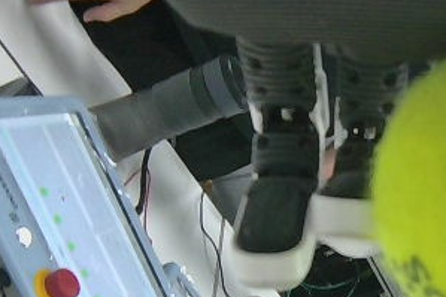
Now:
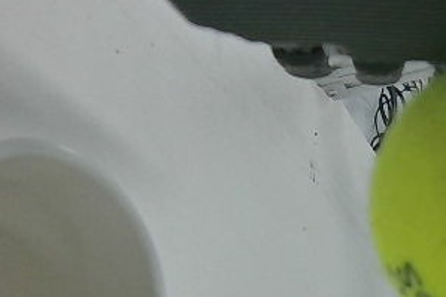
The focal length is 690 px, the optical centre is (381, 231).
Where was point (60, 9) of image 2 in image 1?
out of view
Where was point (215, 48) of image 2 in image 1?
out of view
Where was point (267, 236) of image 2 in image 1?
out of view
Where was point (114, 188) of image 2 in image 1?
out of view
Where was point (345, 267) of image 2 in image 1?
out of view
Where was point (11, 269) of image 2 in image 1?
out of view
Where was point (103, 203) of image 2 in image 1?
out of view
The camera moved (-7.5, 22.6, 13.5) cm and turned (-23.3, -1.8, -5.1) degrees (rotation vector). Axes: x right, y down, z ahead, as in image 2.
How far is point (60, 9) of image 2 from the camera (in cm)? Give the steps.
Match in image 1: out of view, so can't triangulate
Depth by eye: about 35.3 cm
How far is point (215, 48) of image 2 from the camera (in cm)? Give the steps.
Match in image 1: out of view, so can't triangulate
Depth by eye: about 50.4 cm
